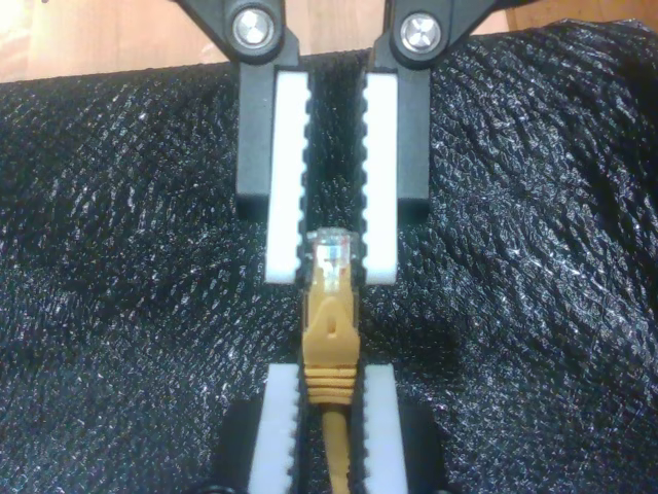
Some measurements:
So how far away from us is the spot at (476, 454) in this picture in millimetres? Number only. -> 196
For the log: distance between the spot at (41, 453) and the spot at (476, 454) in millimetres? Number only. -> 295
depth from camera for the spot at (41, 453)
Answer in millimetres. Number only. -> 381
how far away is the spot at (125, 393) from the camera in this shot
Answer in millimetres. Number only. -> 389
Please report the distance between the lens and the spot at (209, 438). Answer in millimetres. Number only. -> 375
